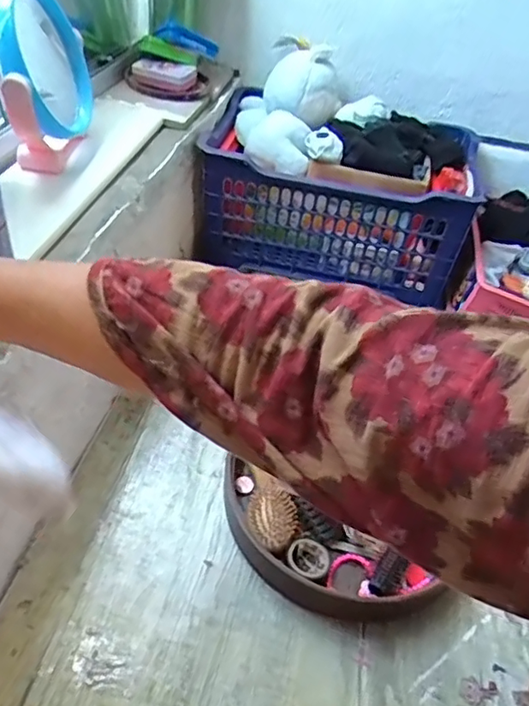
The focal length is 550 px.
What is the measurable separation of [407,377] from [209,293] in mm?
113

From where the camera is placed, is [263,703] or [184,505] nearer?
[263,703]

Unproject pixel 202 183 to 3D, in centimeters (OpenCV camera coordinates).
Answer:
(-9.8, -26.6, 87.1)

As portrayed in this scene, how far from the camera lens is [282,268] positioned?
96.7cm

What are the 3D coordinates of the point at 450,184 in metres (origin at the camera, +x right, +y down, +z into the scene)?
(0.290, -0.262, 0.861)

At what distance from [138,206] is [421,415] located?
21.06 inches

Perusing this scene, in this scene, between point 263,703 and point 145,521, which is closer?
point 263,703

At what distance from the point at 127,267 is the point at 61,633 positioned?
42.6 centimetres

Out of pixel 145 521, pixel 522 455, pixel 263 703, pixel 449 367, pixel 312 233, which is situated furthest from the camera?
pixel 312 233

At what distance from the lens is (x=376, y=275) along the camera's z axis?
3.101ft

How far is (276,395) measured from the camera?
0.291 meters

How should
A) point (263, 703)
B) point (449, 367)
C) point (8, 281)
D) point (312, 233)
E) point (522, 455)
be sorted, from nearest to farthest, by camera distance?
point (522, 455) → point (449, 367) → point (8, 281) → point (263, 703) → point (312, 233)

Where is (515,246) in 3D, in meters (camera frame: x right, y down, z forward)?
(0.416, -0.176, 0.915)

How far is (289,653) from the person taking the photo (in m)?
0.548

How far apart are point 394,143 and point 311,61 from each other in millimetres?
181

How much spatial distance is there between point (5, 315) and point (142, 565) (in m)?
0.400

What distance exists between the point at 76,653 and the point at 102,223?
44.1cm

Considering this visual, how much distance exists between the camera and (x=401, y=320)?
269 millimetres

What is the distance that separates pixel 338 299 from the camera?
305 millimetres

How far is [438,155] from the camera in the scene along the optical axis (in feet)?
3.053

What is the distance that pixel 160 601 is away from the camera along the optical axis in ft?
1.884

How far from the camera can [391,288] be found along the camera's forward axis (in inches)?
37.32

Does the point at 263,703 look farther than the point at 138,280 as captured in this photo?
Yes
